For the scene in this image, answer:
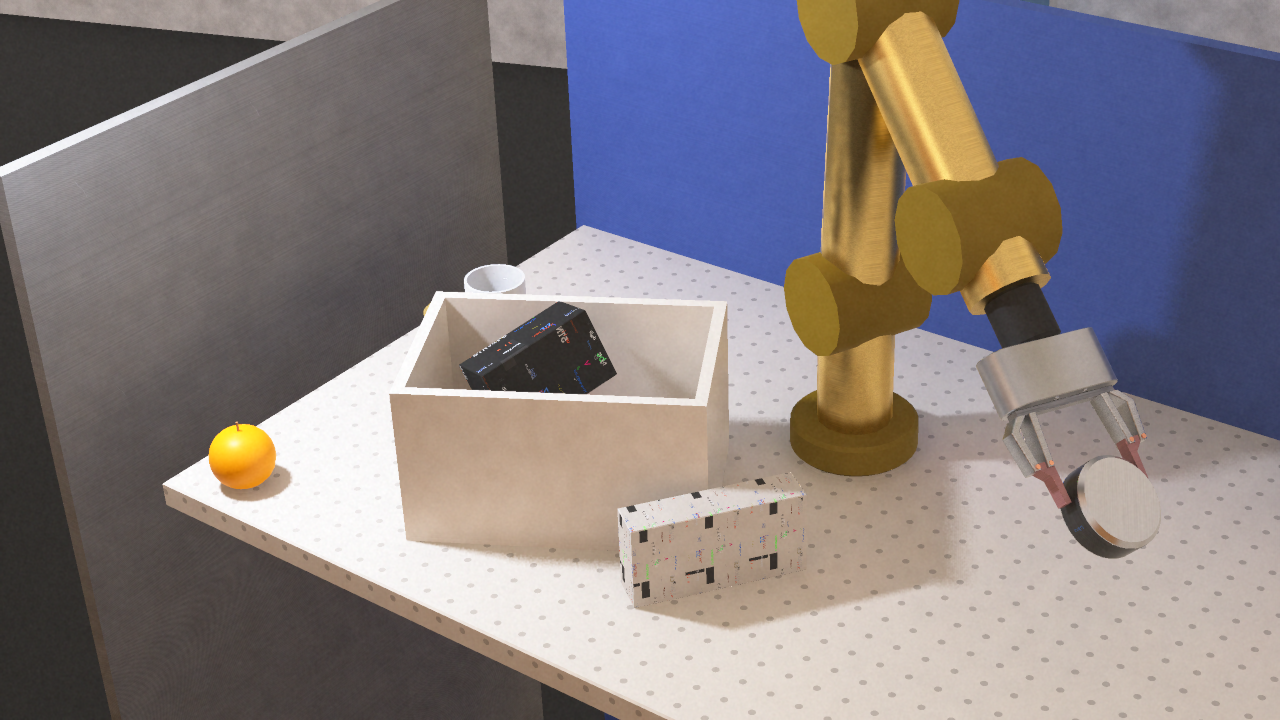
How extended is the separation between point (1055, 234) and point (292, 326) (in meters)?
0.999

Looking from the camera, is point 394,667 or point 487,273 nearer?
point 487,273

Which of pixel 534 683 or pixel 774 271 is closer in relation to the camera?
pixel 774 271

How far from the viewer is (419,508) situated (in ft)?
6.250

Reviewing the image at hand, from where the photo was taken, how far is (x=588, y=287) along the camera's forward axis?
93.08 inches

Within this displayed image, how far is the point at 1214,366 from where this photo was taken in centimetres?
203.4

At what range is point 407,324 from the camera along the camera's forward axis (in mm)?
2523

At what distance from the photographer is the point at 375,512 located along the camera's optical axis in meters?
1.971

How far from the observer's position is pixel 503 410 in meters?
1.833

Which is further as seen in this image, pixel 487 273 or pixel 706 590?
pixel 487 273

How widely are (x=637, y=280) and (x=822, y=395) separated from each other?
44.0cm

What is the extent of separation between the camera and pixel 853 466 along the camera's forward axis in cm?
198.5

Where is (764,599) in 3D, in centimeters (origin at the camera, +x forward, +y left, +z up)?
(182.6, -11.6, -22.3)

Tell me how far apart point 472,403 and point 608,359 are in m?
0.165

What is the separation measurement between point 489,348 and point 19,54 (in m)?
4.166

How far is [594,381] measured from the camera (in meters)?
1.930

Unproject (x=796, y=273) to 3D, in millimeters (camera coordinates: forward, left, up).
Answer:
(1944, -155, 86)
